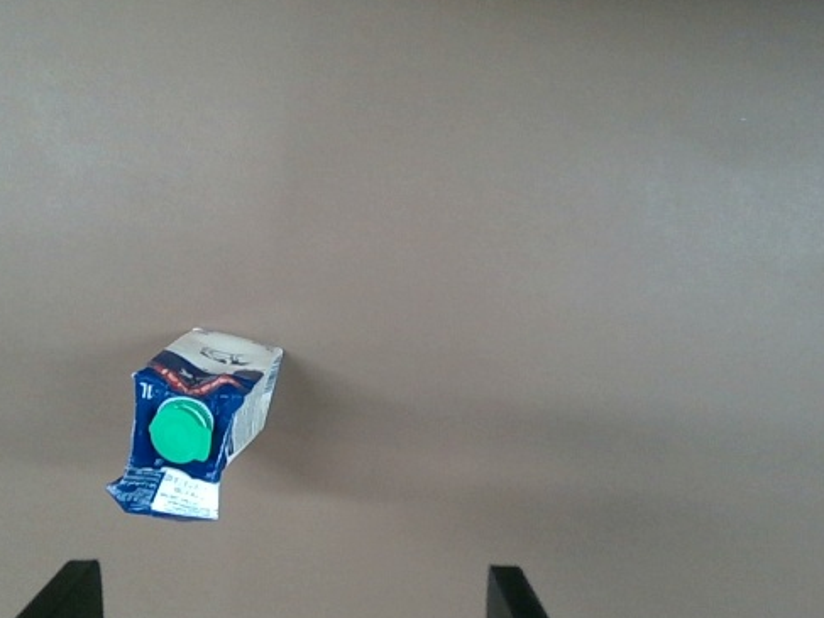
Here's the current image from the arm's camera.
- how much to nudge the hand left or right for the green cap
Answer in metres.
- The horizontal offset in the image from the tool tip to the green cap is 0.07 m left.
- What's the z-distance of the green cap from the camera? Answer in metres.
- Measured from the camera, the green cap is 0.34 m away.
